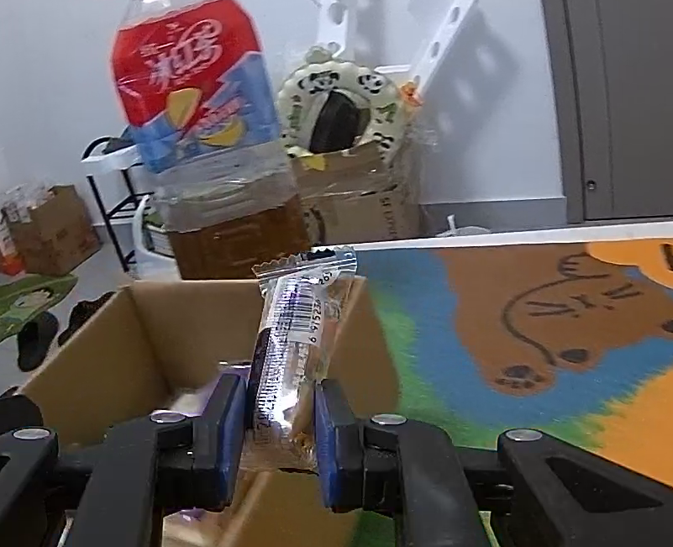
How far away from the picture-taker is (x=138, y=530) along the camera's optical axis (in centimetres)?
6.5

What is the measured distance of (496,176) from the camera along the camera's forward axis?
1.955 metres

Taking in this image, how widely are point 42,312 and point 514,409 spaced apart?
2.030 meters

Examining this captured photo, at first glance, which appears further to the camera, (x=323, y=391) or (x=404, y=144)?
(x=404, y=144)

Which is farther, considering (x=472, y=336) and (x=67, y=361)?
(x=472, y=336)

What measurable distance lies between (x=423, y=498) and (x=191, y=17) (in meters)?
0.378

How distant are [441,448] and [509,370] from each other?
0.991 feet

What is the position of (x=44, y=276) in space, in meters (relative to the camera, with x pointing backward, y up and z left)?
(-2.453, -0.024, 1.229)

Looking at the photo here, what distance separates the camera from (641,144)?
1.754 metres

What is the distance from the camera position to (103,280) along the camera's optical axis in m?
2.314

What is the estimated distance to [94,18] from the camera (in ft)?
6.689

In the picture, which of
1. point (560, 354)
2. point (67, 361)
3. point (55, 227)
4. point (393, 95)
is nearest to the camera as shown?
point (67, 361)

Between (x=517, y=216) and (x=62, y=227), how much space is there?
178.5 cm

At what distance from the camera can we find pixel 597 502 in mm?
79

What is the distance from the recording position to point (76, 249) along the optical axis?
8.164 feet

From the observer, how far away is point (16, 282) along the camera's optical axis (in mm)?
2488

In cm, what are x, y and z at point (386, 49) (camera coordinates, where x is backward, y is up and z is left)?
(-182.8, 67.7, -16.2)

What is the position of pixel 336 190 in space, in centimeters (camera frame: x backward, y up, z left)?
(-176.2, 23.4, -0.1)

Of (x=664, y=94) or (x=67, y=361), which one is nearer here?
(x=67, y=361)

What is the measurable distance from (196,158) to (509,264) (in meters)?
0.252

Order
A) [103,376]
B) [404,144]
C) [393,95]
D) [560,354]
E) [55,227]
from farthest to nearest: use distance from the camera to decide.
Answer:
[55,227] > [404,144] > [393,95] > [560,354] > [103,376]

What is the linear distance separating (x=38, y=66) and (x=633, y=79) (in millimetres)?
2173

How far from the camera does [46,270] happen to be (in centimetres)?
245.4
